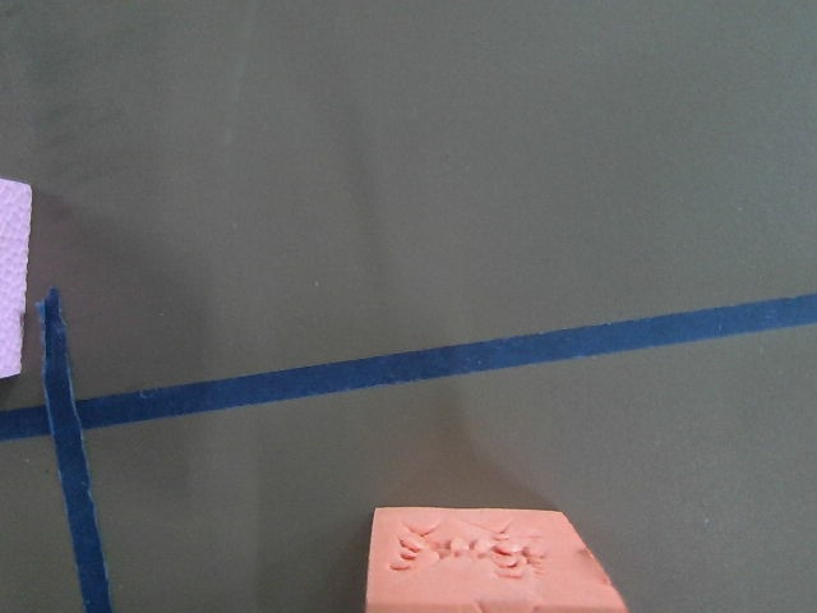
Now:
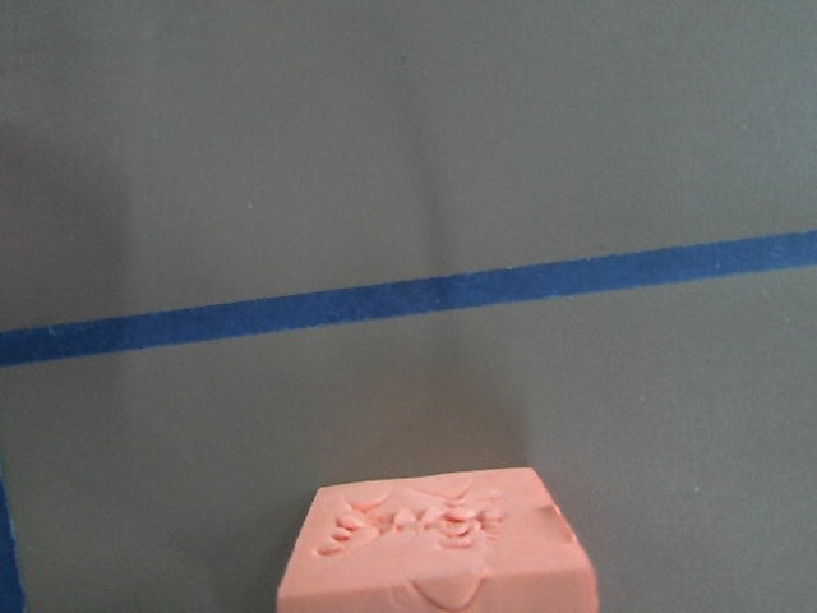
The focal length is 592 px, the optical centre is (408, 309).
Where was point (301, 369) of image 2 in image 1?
[362, 424]
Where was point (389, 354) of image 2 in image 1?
[438, 409]
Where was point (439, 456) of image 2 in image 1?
[483, 497]
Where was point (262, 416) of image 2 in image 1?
[328, 466]
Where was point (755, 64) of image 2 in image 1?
[748, 155]
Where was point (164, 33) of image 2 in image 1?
[239, 137]
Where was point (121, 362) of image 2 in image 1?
[205, 421]
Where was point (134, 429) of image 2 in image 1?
[216, 479]
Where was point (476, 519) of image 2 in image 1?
[522, 553]
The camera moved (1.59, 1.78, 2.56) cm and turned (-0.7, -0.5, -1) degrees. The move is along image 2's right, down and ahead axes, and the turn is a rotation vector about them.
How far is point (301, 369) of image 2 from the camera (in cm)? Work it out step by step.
Match in image 1: (362, 424)
Lens distortion: small
With the camera's turn undone = (362, 424) rotated by (0.7, 0.5, 1) degrees = (365, 416)
Parallax in x = 365 − 301 = 64 px
Pixels from centre = 365 − 408 = -43 px
Depth = (focal length × move right − pixels from centre × move ahead) ÷ parallax = (592 × 1.59 − (-43) × 2.56) ÷ 64 = (941.28 − (-110.08)) ÷ 64 = 1051.36 ÷ 64 = 16.4 cm
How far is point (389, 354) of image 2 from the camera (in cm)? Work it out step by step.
Match in image 1: (438, 409)
Lens distortion: small
With the camera's turn undone = (438, 409) rotated by (0.7, 0.5, 1) degrees = (441, 402)
Parallax in x = 441 − 389 = 52 px
Pixels from centre = 441 − 408 = 33 px
Depth = (focal length × move right − pixels from centre × move ahead) ÷ parallax = (592 × 1.59 − 33 × 2.56) ÷ 52 = (941.28 − 84.48) ÷ 52 = 856.8 ÷ 52 = 16.5 cm
